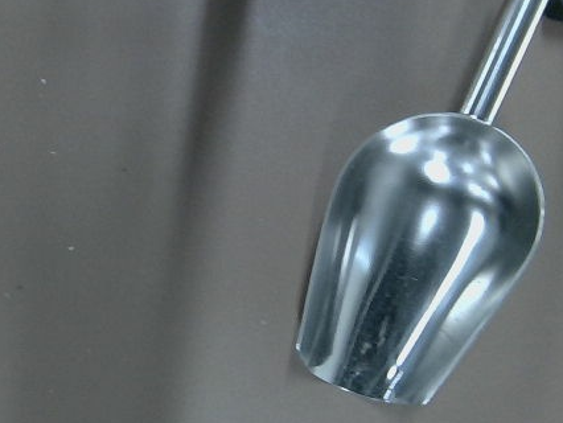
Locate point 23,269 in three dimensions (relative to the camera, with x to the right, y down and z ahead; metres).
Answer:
(-0.137, 0.031, 0.315)

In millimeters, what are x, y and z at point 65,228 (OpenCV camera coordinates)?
(-115, 9, 318)

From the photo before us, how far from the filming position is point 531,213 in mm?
296

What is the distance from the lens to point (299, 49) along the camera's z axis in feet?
1.099

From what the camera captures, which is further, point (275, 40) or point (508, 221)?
point (275, 40)

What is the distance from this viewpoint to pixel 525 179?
292 millimetres

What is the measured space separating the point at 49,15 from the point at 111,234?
0.409 ft

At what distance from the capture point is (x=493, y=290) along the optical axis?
0.995 ft

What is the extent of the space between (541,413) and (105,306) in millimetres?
237

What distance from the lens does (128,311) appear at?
0.318m

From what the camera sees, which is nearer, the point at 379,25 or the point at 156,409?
the point at 156,409

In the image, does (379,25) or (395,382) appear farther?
(379,25)

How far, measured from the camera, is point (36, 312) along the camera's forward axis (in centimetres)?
31.4

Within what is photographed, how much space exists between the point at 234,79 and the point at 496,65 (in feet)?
0.427

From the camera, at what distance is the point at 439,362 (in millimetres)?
306

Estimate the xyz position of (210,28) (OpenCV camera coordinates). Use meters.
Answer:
(-0.039, -0.100, 0.332)

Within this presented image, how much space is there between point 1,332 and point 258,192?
15.5 centimetres

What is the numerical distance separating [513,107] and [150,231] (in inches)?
8.19

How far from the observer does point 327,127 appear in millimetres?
334

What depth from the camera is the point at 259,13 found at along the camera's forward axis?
0.335 m

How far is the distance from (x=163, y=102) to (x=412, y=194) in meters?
0.139
